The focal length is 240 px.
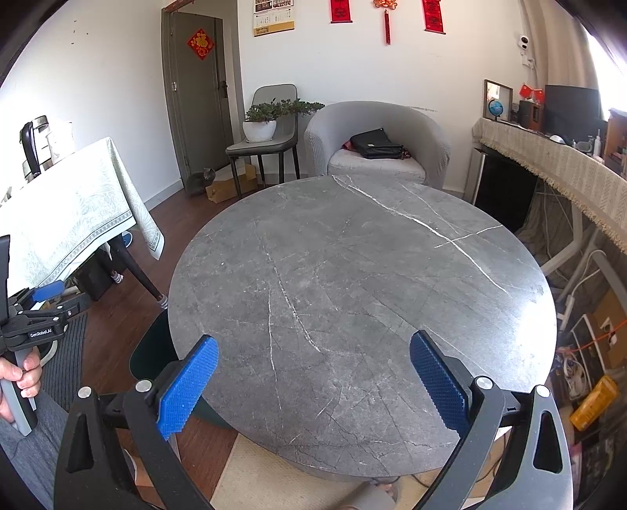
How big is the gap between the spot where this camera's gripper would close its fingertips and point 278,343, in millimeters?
61

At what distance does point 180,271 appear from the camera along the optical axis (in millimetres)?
252

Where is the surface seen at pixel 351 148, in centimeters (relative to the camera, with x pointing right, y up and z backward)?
(23.2, 69.3, -131.5)

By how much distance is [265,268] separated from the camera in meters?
0.248

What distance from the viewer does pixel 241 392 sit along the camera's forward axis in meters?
0.145

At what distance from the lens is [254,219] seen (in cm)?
33.7

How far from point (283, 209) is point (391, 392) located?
29.3 centimetres

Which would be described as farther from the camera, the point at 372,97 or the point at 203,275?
the point at 372,97

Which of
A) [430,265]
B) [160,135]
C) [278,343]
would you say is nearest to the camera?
[278,343]

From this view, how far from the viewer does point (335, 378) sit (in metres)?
0.153

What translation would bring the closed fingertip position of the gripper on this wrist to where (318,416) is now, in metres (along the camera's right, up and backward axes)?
(0.003, -0.060, -0.002)

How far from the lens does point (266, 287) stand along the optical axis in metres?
0.227

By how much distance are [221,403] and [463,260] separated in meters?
0.280

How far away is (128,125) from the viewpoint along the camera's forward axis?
1.326 m

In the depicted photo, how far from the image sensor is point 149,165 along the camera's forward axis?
1694mm

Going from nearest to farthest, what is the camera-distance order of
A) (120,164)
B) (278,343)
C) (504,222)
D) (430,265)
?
(278,343) < (430,265) < (120,164) < (504,222)

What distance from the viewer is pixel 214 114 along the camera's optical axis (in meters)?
2.171

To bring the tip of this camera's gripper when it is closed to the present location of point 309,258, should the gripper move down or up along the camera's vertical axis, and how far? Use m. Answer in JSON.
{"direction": "up", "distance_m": 0.043}

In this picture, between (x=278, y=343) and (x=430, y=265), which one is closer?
(x=278, y=343)

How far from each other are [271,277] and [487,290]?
0.744 feet

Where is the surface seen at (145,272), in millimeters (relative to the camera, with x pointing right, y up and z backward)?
(-916, -43, -1092)

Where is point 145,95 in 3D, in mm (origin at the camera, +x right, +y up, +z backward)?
(-1493, 1511, -1349)

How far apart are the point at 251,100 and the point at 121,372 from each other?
1.896 metres

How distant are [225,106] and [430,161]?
249.6 centimetres

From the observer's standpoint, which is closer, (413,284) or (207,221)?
(413,284)

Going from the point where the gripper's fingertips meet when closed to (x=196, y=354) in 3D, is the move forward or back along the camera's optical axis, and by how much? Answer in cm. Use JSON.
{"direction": "back", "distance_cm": 4.0}

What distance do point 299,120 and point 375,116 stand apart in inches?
20.68
